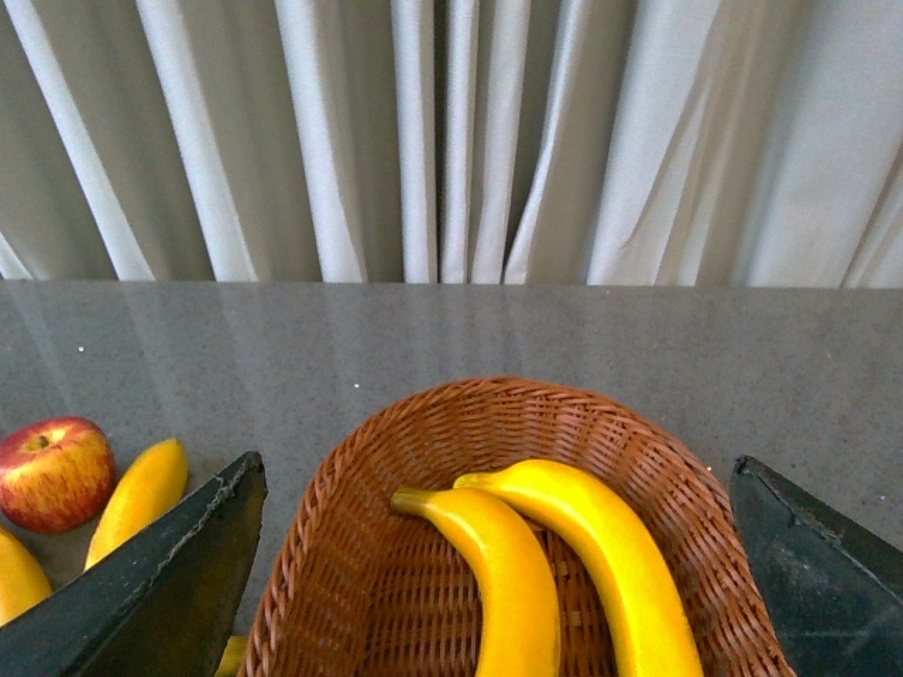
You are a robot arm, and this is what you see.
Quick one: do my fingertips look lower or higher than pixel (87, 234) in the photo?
lower

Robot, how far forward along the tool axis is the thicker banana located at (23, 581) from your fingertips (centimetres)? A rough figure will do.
12 centimetres

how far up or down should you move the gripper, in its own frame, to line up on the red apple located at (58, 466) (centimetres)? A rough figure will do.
18 centimetres down

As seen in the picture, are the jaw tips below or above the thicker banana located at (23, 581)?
above

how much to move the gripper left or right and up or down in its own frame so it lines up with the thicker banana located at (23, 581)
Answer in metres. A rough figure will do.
0.24 metres left and 0.20 metres down

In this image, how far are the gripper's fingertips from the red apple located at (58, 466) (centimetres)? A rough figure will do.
37 centimetres

